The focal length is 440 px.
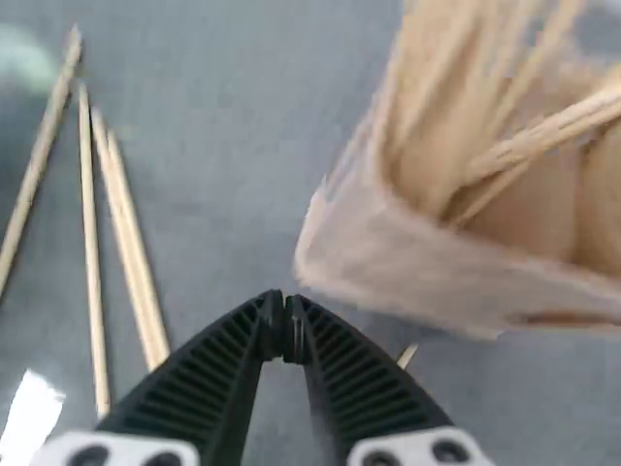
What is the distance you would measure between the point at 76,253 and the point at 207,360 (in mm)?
187

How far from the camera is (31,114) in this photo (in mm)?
272

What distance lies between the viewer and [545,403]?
26.9 centimetres

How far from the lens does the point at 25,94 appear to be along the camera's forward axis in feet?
0.91

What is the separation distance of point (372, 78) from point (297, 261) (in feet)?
0.46

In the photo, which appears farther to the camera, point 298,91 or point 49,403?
point 298,91

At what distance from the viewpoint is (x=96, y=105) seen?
0.907 feet

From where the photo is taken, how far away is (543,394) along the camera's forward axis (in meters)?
0.27

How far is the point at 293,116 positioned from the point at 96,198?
0.432ft

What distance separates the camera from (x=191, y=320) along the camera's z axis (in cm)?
25.1

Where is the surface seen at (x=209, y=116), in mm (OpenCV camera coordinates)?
(-62, -73, 284)

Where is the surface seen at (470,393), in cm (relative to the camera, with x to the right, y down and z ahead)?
(9.7, 9.7, 26.4)

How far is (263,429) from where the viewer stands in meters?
0.24

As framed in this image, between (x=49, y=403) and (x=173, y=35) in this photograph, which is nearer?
(x=49, y=403)

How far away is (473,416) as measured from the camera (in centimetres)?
26.1

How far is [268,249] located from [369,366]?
172mm
